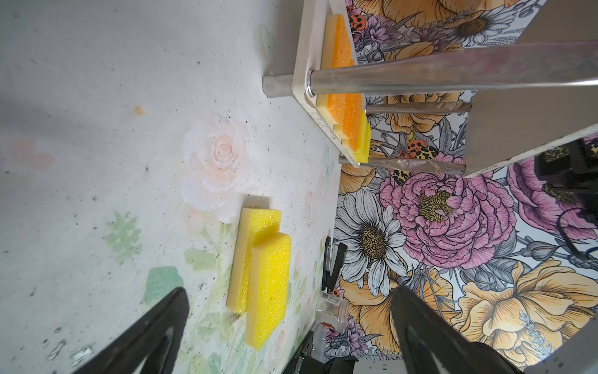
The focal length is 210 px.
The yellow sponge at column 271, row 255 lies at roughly twenty-five centimetres from the camera.
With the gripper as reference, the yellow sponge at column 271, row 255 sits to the left.
